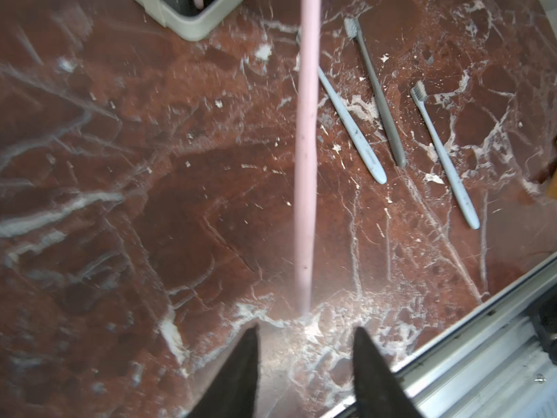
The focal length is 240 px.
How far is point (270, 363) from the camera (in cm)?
20.4
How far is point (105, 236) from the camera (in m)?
0.19
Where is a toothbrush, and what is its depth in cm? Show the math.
Position in the image: (419, 95)
Endpoints: (415, 85), (474, 229)
Size in the image = sqrt((474 - 415)^2 + (229 - 85)^2) = 156 px
True size: about 18.3 cm
Depth = focal length * true size / size in the image = 240 * 18.3 / 156 = 28.2 cm
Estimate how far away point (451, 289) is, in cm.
27.2
